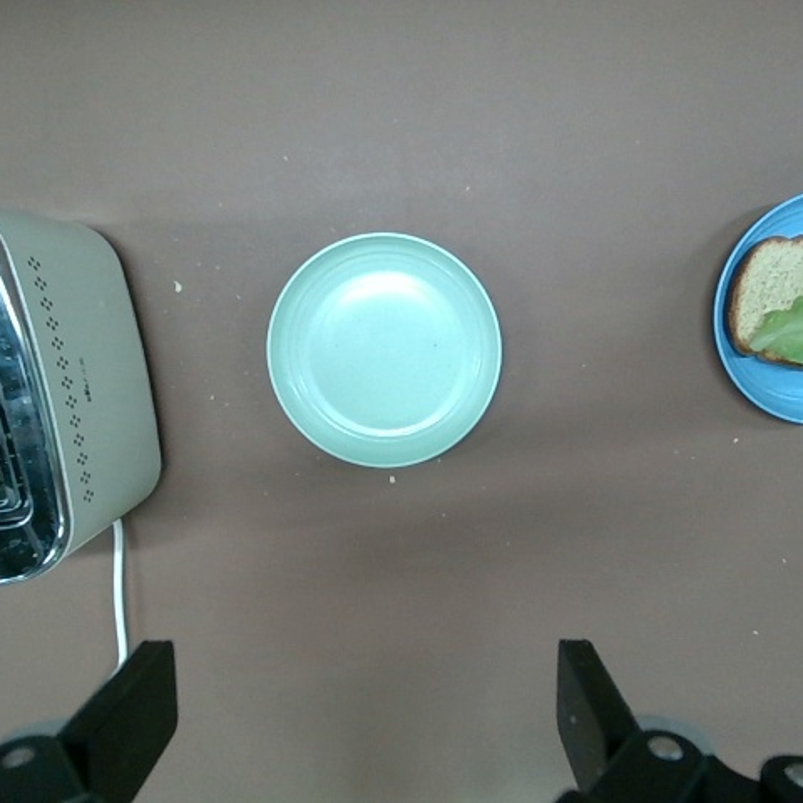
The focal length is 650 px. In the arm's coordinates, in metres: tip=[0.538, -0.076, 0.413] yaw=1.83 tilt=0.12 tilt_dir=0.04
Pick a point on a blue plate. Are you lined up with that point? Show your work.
Blue plate: at (383, 338)
Going straight down, the gripper lands at: (410, 385)
Error right in the image ≈ -0.022 m
Error up in the image ≈ 0.041 m
Image right, in the arm's axes = (cos(yaw), sin(yaw)) = (cos(1.83), sin(1.83)) = (-0.256, 0.967)
Image up, in the arm's axes = (-sin(yaw), cos(yaw)) = (-0.967, -0.256)
Move = error right · image right + error up · image up = -0.022 · (-0.256, 0.967) + 0.041 · (-0.967, -0.256) = (-0.034, -0.032) m
Target = tip + move = (0.538, -0.076) + (-0.034, -0.032) = (0.504, -0.108) m
Length of the move = √((-0.034)² + (-0.032)²) = 0.047 m
Lined up (within 0.02 m)? 0.047 ≥ 0.02, so no
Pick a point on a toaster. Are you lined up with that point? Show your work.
Toaster: at (0, 308)
Going straight down, the gripper lands at: (410, 385)
Error right in the image ≈ -0.241 m
Error up in the image ≈ 0.081 m
Image right, in the arm's axes = (cos(yaw), sin(yaw)) = (cos(1.83), sin(1.83)) = (-0.256, 0.967)
Image up, in the arm's axes = (-sin(yaw), cos(yaw)) = (-0.967, -0.256)
Move = error right · image right + error up · image up = -0.241 · (-0.256, 0.967) + 0.081 · (-0.967, -0.256) = (-0.017, -0.254) m
Target = tip + move = (0.538, -0.076) + (-0.017, -0.254) = (0.521, -0.330) m
Length of the move = √((-0.017)² + (-0.254)²) = 0.255 m
Lined up (within 0.02 m)? 0.255 ≥ 0.02, so no
